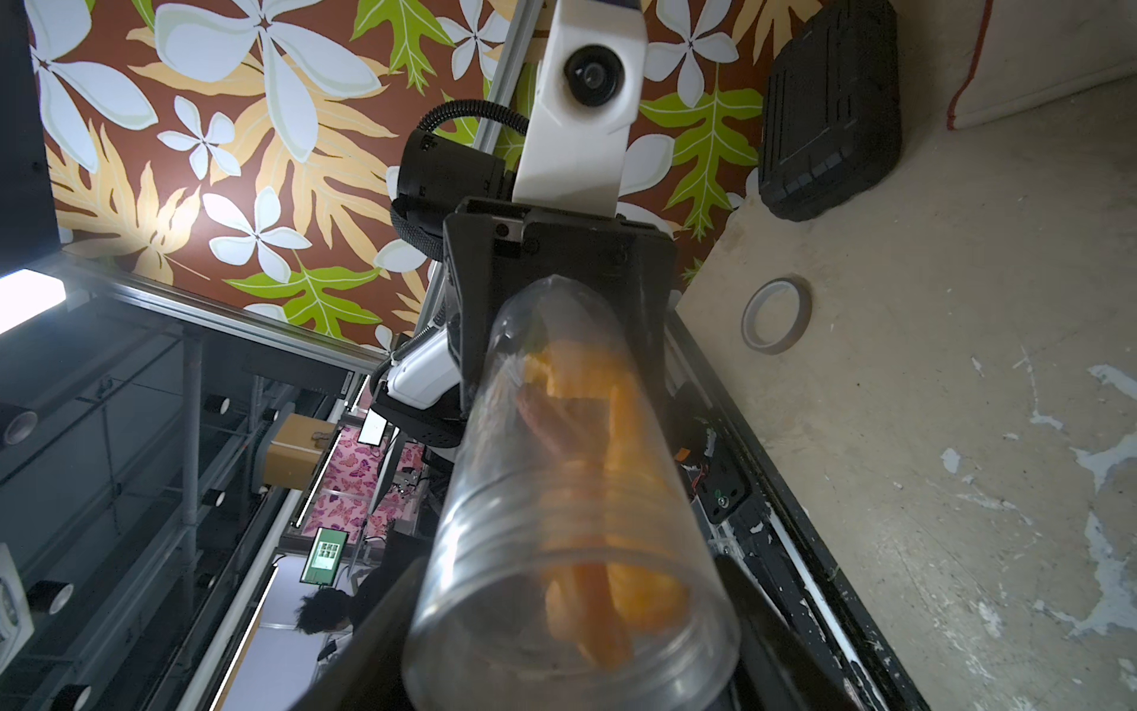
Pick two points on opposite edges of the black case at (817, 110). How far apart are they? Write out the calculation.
True span ≈ 15.7 cm
Edge pixels: (765, 110), (899, 110)
Span in pixels = 899 − 765 = 134 px
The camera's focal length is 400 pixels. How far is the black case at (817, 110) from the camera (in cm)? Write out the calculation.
Distance from the camera = focal length × true span ÷ span in pixels = 400 × 15.7 ÷ 134 = 46.9 cm
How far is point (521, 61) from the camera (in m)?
0.533
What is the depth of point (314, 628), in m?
0.073
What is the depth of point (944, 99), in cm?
39.6
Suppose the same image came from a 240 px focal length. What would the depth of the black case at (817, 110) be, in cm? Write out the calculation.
Distance from the camera = focal length × true span ÷ span in pixels = 240 × 15.7 ÷ 134 = 28.1 cm
